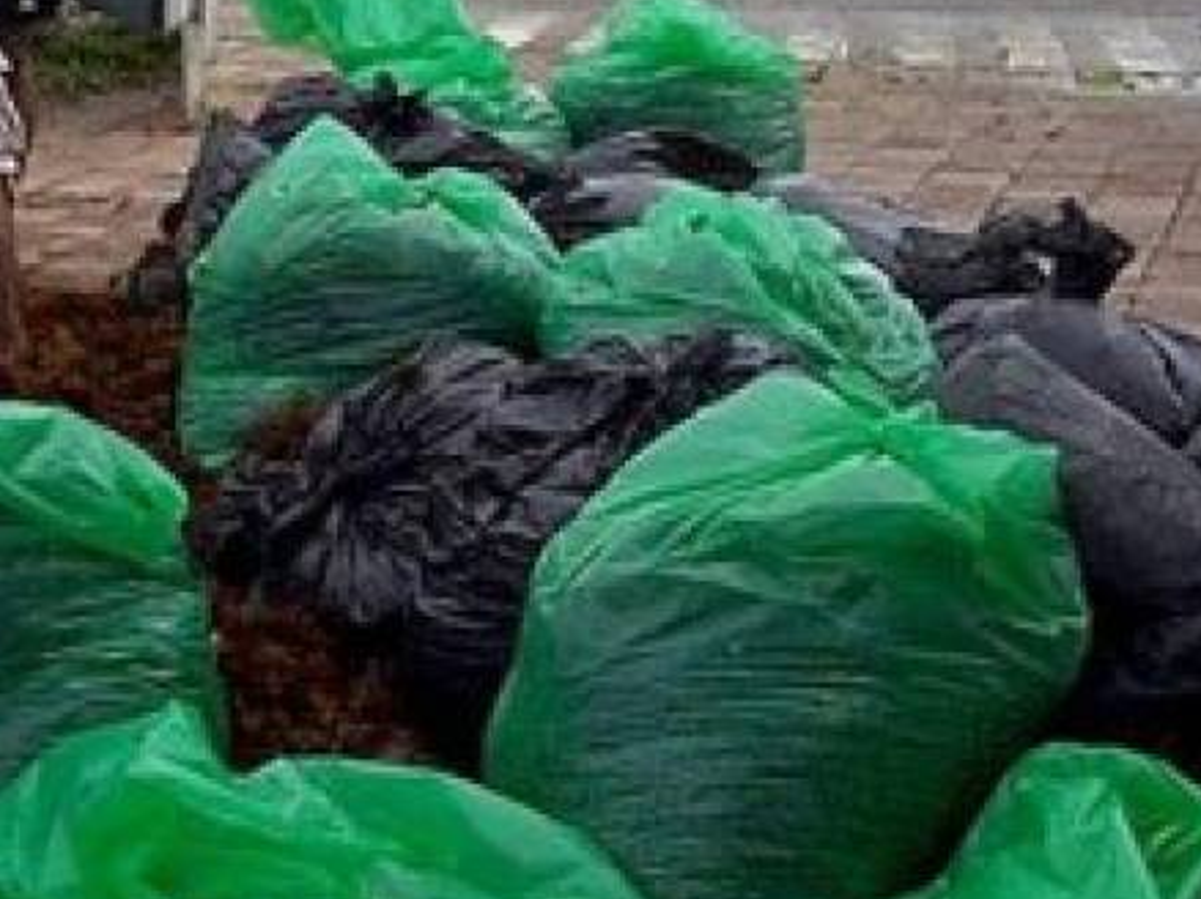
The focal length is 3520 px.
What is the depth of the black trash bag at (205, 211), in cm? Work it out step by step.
Endpoints: (247, 123), (137, 304)
True span ≈ 37.0 cm
Span in pixels = √((247 - 137)² + (304 - 123)²) = 212 px
Depth = focal length · true span / span in pixels = 3520 · 37.0 / 212 = 614.3 cm
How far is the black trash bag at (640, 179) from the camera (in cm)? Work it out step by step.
Endpoints: (540, 220), (746, 155)
True span ≈ 36.3 cm
Span in pixels = √((746 - 540)² + (220 - 155)²) = 216 px
Depth = focal length · true span / span in pixels = 3520 · 36.3 / 216 = 591.6 cm
